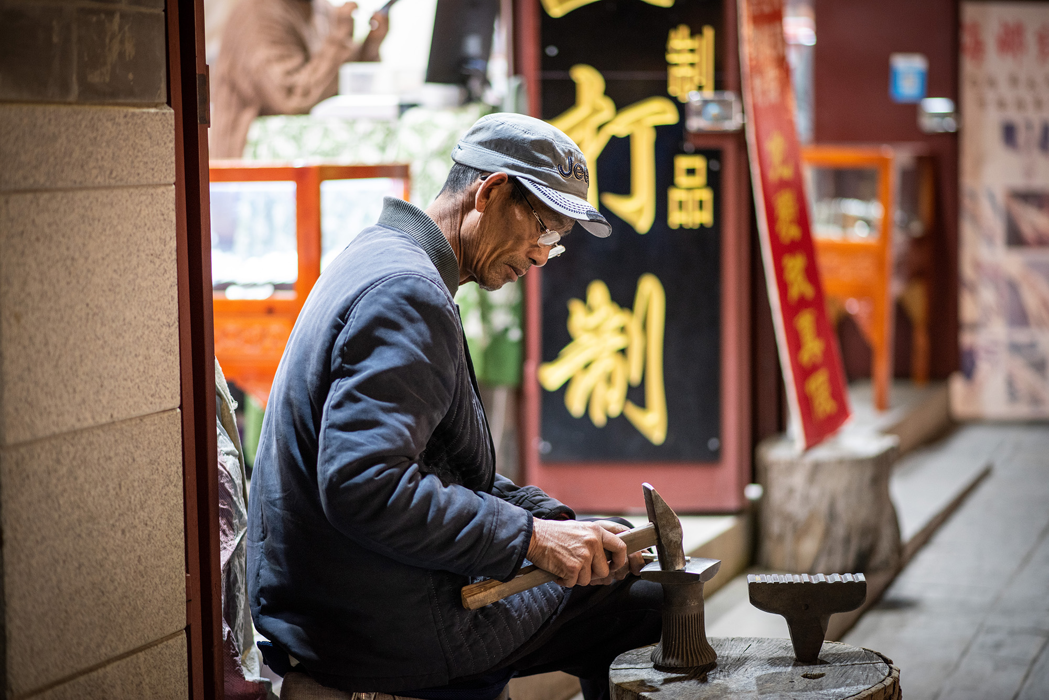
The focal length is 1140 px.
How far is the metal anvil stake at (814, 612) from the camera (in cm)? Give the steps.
Opposite edges: (748, 595), (866, 595)
Physical size ≈ 24.3 cm
Size in the image = 866 - 748 = 118 px
Distance from the camera = focal length · physical size / size in the image = 1140 · 24.3 / 118 = 234.8 cm
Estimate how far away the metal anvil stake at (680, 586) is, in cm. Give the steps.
Opposite edges: (659, 494), (654, 664)
Physical size ≈ 34.9 cm
Size in the image = √((659 - 654)² + (664 - 494)²) = 170 px
Distance from the camera = focal length · physical size / size in the image = 1140 · 34.9 / 170 = 234.0 cm
